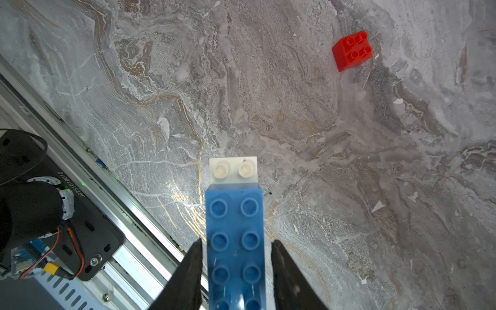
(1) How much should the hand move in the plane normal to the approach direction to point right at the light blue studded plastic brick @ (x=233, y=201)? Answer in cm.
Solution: left: 0.3, then up: 2.8
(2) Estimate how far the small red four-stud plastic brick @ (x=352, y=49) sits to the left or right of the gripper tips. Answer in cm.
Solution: right: 13.8
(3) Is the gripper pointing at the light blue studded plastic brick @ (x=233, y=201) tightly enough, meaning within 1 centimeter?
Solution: No
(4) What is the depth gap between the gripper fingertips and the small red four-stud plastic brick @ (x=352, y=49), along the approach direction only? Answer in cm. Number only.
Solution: 18.1
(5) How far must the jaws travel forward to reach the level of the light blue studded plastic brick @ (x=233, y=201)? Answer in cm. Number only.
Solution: 0.5
